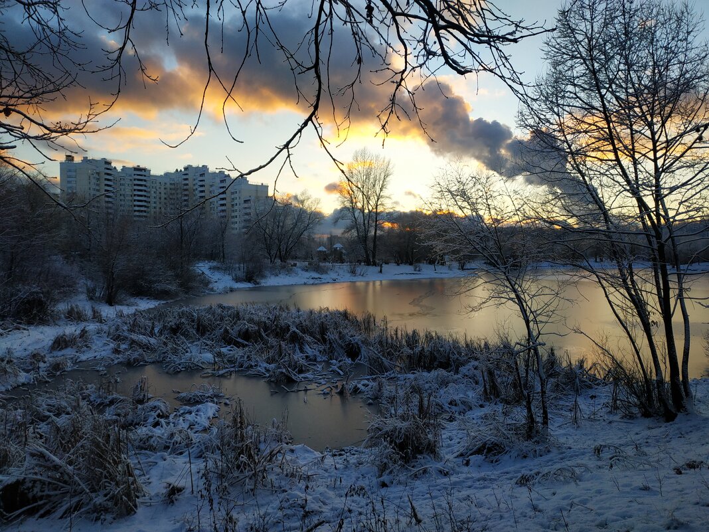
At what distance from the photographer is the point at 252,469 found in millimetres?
4004

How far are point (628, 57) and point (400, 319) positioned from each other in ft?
38.8

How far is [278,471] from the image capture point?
168 inches

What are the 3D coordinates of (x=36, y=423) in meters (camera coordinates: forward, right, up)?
(5.14, -3.96, -1.96)

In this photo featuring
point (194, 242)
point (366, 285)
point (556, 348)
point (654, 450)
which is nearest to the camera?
point (654, 450)

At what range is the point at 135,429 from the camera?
5.24m

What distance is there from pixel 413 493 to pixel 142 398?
548 centimetres

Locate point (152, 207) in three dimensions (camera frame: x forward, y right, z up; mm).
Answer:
(73875, -36178, 10455)

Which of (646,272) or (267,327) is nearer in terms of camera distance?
(646,272)

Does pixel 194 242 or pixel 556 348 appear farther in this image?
pixel 194 242

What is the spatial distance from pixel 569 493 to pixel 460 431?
8.75 ft

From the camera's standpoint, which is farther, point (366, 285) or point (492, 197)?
point (366, 285)

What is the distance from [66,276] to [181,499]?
1975cm

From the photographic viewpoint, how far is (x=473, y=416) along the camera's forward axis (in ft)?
21.5

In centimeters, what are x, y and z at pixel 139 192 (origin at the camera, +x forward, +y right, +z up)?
(7362, -3830, 1302)

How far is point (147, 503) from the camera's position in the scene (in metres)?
3.60

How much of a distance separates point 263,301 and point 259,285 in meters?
11.3

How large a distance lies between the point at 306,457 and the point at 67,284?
18722 mm

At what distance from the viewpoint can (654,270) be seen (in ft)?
18.0

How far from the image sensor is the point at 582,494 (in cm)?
319

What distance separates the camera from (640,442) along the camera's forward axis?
4.60 metres

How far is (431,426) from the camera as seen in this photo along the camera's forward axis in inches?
203

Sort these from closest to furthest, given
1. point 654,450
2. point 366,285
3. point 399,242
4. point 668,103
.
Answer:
point 654,450 → point 668,103 → point 366,285 → point 399,242
